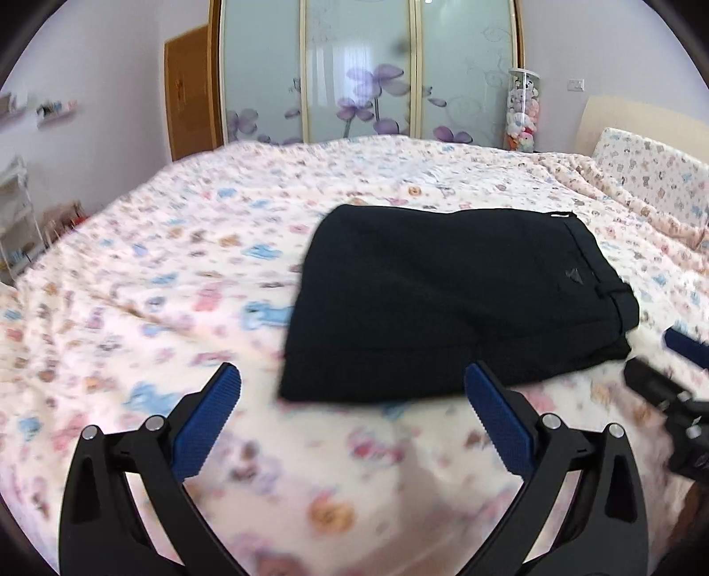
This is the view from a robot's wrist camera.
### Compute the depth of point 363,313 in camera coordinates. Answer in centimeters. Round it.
18 cm

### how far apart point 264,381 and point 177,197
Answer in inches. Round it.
23 in

